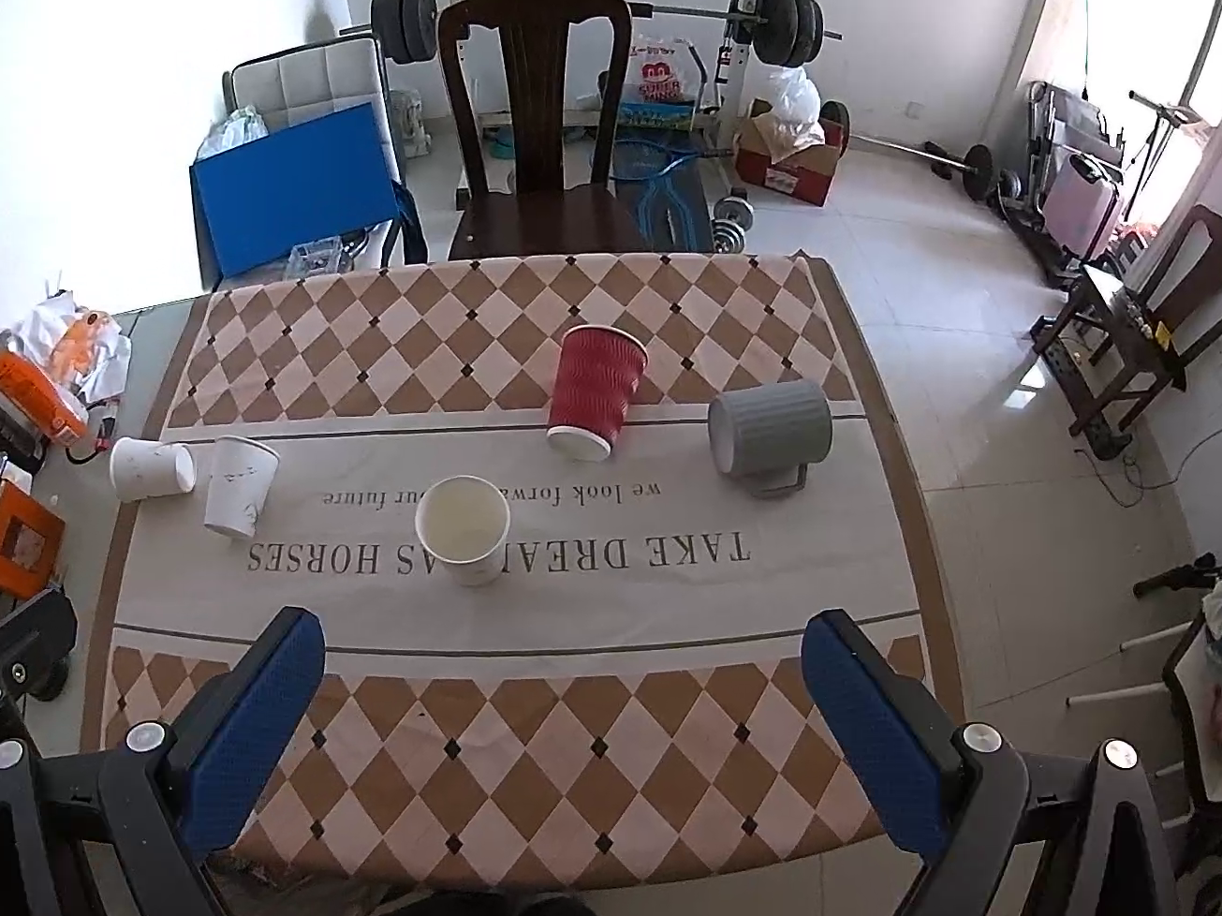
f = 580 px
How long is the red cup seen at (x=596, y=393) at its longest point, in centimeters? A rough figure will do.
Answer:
around 13 cm
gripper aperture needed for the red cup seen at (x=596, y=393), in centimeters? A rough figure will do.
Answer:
around 8 cm
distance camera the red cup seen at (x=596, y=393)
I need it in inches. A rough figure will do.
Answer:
around 21 in
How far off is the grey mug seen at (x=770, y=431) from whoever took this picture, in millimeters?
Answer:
around 507 mm
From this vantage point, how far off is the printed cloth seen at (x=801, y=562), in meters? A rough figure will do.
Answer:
around 0.52 m
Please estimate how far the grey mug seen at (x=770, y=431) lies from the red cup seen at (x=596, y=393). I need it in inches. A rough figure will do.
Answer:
around 7 in
